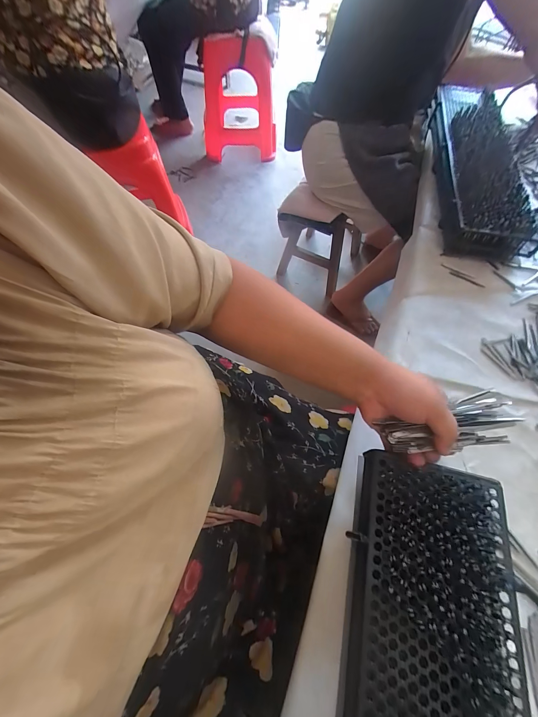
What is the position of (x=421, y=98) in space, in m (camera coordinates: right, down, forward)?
(0.412, -0.699, 0.759)

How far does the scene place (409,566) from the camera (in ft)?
0.889

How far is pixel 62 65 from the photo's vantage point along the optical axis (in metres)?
0.629

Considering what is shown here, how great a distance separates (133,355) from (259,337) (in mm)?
149

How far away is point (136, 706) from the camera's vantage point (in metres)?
0.233

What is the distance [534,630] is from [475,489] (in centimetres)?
17.0

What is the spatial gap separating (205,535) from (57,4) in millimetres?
1019

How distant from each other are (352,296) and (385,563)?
2.959ft

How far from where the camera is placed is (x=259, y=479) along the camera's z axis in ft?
1.175

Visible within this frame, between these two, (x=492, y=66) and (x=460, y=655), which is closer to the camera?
(x=460, y=655)

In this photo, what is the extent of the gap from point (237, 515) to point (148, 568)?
0.349ft

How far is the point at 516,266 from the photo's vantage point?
1.810 ft

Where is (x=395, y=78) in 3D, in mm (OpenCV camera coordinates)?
(300, -667, 670)

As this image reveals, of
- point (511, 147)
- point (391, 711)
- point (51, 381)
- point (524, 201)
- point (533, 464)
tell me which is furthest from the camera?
point (511, 147)

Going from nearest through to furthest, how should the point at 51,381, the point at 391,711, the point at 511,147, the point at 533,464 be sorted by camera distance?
the point at 51,381 < the point at 391,711 < the point at 533,464 < the point at 511,147

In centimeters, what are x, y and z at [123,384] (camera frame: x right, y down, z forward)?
(-10.0, 1.8, 19.5)

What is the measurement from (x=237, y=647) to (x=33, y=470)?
362mm

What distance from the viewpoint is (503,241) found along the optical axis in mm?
520

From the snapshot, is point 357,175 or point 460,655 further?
point 357,175

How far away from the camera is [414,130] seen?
73.8 centimetres

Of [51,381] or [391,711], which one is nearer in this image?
[51,381]

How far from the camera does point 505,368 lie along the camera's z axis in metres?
0.460

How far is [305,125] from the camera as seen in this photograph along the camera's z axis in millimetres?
729
